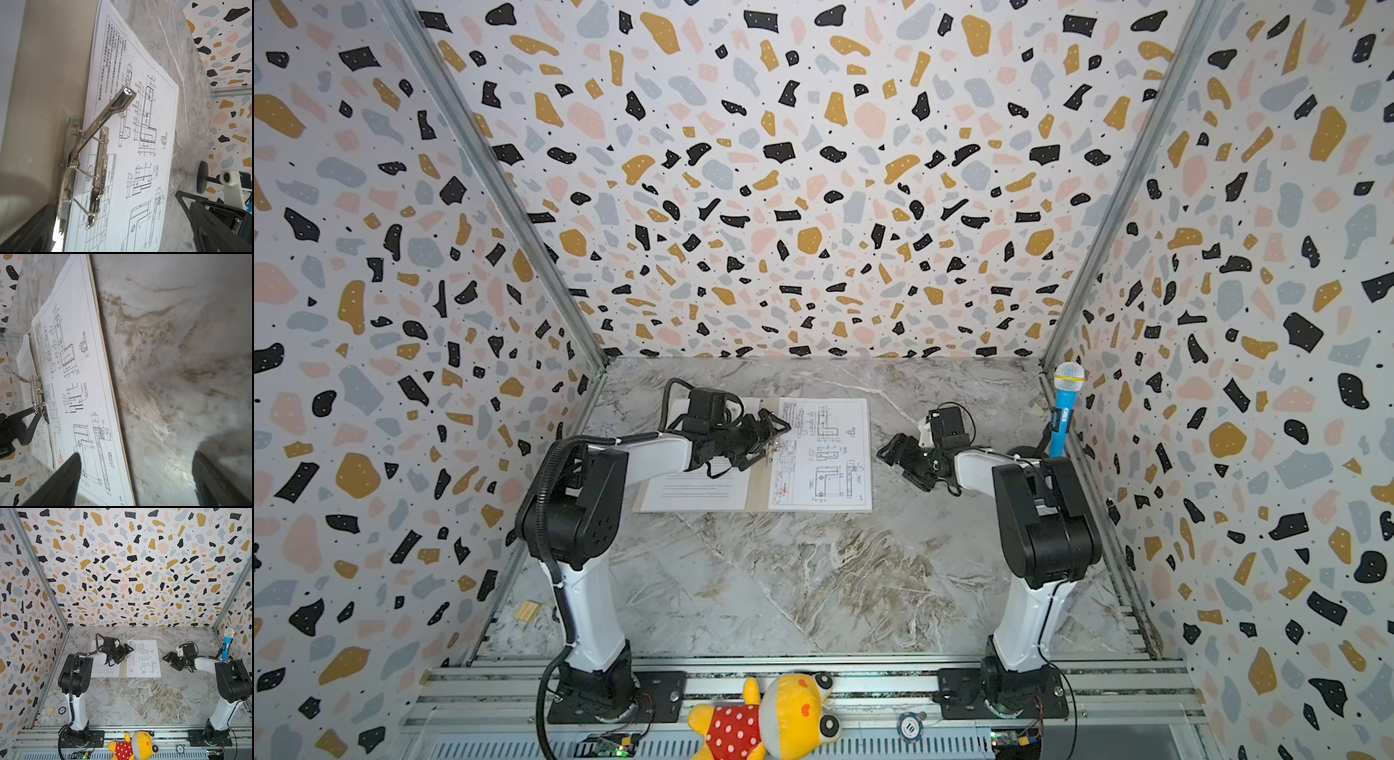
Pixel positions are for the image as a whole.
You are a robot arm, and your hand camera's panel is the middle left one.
**Question:** which direction should the robot hand go, and how much, to face the thin beige strip @ [109, 376] straight on
In millimeters, please.
**Answer:** Left by 26 mm and up by 24 mm

**Question:** If the gripper moves 35 mm in the direction it points, is it still short of the thin beige strip @ [109, 376], or not?
**Answer:** Yes

